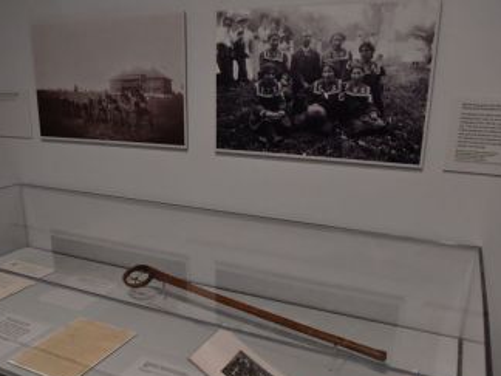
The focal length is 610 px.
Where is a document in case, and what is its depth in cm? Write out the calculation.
Position in the image: (73, 350)
Opposite edges: (14, 364), (133, 331)
Span in pixels = sqrt((133 - 14)^2 + (364 - 331)^2) = 123 px
Actual span ≈ 32.2 cm
Depth = focal length * actual span / span in pixels = 610 * 32.2 / 123 = 159.7 cm
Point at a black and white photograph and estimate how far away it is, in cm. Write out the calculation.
Position in the image: (112, 79)
Opposite edges: (34, 68), (184, 88)
Span in pixels = sqrt((184 - 34)^2 + (88 - 68)^2) = 151 px
Actual span ≈ 50.8 cm
Depth = focal length * actual span / span in pixels = 610 * 50.8 / 151 = 205.2 cm
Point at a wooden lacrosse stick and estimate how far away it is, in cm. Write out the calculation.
Position in the image: (150, 274)
Opposite edges: (126, 271), (385, 358)
Span in pixels = sqrt((385 - 126)^2 + (358 - 271)^2) = 273 px
Actual span ≈ 84.3 cm
Depth = focal length * actual span / span in pixels = 610 * 84.3 / 273 = 188.4 cm
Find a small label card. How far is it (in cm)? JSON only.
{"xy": [2, 336], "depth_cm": 165.8}
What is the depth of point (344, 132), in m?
1.75
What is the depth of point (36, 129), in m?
2.25
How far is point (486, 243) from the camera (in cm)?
168.1
